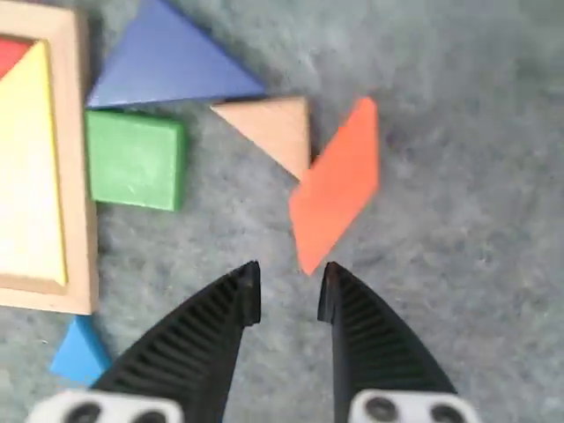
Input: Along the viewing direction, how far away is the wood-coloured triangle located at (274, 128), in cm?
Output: approximately 14.9 cm
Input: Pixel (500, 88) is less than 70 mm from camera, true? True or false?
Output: false
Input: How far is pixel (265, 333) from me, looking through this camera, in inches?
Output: approximately 7.5 in
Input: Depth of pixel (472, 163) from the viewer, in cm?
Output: approximately 15.9 cm
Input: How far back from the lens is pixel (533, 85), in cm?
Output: approximately 14.7 cm
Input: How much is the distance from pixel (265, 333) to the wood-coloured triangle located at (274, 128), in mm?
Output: approximately 99 mm
